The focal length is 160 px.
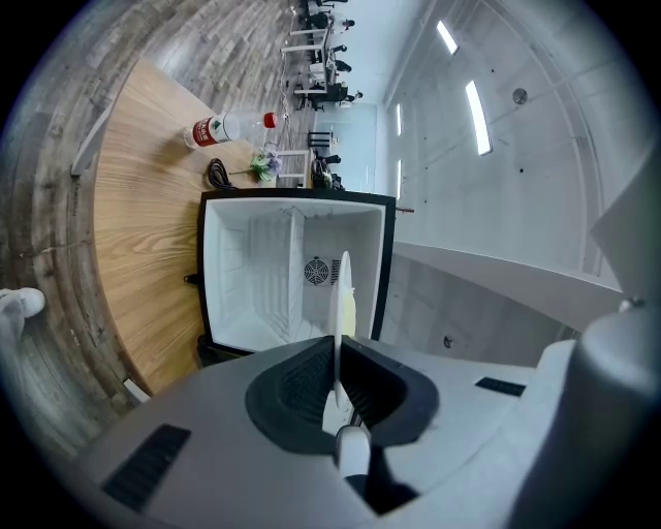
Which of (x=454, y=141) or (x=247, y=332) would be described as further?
(x=454, y=141)

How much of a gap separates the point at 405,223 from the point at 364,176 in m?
2.045

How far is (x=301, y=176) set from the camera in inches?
95.22

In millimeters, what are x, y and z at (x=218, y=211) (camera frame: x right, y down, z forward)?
(-282, -127, 325)

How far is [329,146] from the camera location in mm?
4119

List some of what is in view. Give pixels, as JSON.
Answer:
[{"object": "plate", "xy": [341, 301]}]

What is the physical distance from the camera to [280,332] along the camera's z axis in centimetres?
42.7

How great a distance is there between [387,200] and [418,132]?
5650 mm

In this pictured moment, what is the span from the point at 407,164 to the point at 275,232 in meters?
5.440

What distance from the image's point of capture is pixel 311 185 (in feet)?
6.088

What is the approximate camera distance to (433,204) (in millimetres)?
3401

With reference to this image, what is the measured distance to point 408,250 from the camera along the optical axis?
2.040 meters

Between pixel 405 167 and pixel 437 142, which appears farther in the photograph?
pixel 405 167

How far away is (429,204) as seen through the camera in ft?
11.735

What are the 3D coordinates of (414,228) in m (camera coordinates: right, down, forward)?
(2.453, -1.017, 4.302)

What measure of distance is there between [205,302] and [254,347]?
0.172m

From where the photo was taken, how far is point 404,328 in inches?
164.27

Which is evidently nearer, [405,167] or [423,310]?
[423,310]
